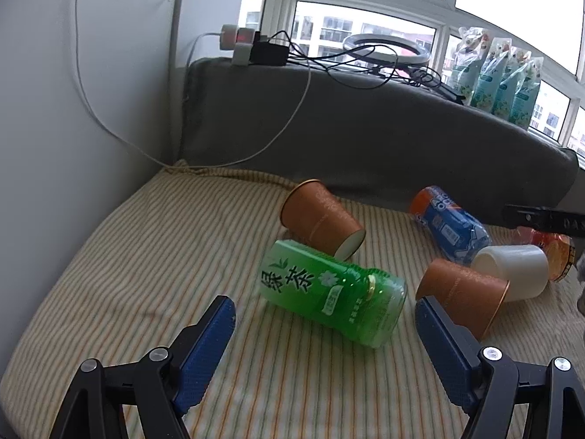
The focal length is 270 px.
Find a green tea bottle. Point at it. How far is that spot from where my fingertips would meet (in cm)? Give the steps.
Where the fingertips would meet: pixel (325, 296), depth ≈ 13.1 cm
Green tea bottle: pixel (361, 301), depth ≈ 19.1 cm
Ahead = object depth - fingertip depth = 19.1 - 13.1 = 6.0 cm
Right of the fingertips ≈ 2.6 cm
Down from the fingertips ≈ 2.0 cm
Straight-line distance = sqrt(ahead^2 + right^2 + down^2) = sqrt(6.0^2 + 2.6^2 + 2.0^2) = 6.8 cm
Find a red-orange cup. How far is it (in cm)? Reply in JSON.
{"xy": [470, 298], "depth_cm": 21.1}
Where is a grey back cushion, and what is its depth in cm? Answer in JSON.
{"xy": [385, 143], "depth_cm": 42.4}
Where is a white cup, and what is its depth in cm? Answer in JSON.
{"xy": [522, 266], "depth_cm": 24.5}
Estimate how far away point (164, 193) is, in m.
0.354
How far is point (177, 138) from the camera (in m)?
0.451
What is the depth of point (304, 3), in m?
0.867
